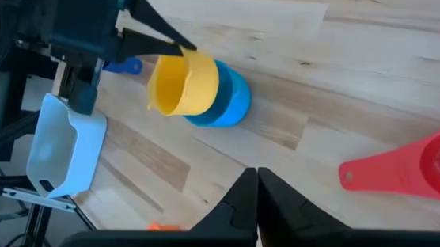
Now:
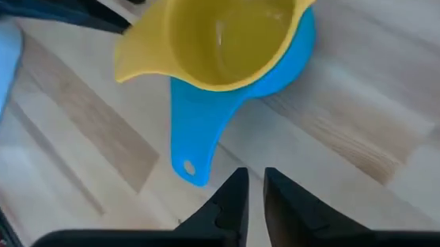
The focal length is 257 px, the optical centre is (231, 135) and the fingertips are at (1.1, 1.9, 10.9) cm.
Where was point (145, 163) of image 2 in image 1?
[183, 173]
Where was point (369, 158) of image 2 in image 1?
[286, 139]
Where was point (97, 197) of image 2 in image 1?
[158, 203]
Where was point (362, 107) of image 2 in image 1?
[278, 116]
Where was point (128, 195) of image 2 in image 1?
[176, 196]
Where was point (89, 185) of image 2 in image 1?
[153, 197]
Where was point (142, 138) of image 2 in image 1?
[180, 159]
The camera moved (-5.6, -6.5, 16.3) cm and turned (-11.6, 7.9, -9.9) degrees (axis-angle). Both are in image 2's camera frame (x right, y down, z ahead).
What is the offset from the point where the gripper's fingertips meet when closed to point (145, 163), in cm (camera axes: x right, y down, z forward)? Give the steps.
Same point in image 1: (183, 173)
Lens distortion: small
With the camera's turn undone = (183, 173) rotated by (11.6, -7.9, 9.9) degrees = (144, 109)
Disparity in y = 109 - 163 = -54 px
Pixels from centre = 109 - 135 = -26 px
Depth = (focal length * move down - pixels from centre * move ahead) / disparity = (257 * (-6.5) - (-26) * 16.3) / (-54) = (-1670.5 - (-423.8)) / (-54) = -1246.7 / (-54) = 23.1 cm
Right of the camera = (x - centre x) * depth / focal length = (145 - 231) * 23.1 / 257 = -7.7 cm
Down from the camera = (y - centre y) * depth / focal length = (163 - 135) * 23.1 / 257 = 2.5 cm
Offset = (right, down, depth) - fingertips = (-7.7, 2.5, 23.1) - (1.1, 1.9, 10.9) = (-8.8, 0.6, 12.2) cm
Between the fingers? no
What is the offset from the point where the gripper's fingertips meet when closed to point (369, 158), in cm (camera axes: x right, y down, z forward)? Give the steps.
Same point in image 1: (286, 139)
Lens distortion: small
With the camera's turn undone = (286, 139) rotated by (11.6, -7.9, 9.9) degrees = (253, 93)
Disparity in x = 253 - 369 = -116 px
Pixels from centre = 253 - 231 = 22 px
Depth = (focal length * move right - pixels from centre * move ahead) / disparity = (257 * (-5.6) - 22 * 16.3) / (-116) = (-1439.2 - 358.6) / (-116) = -1797.8 / (-116) = 15.5 cm
Right of the camera = (x - centre x) * depth / focal length = (369 - 231) * 15.5 / 257 = 8.3 cm
Down from the camera = (y - centre y) * depth / focal length = (158 - 135) * 15.5 / 257 = 1.4 cm
Offset = (right, down, depth) - fingertips = (8.3, 1.4, 15.5) - (1.1, 1.9, 10.9) = (7.2, -0.5, 4.6) cm
Between the fingers? no
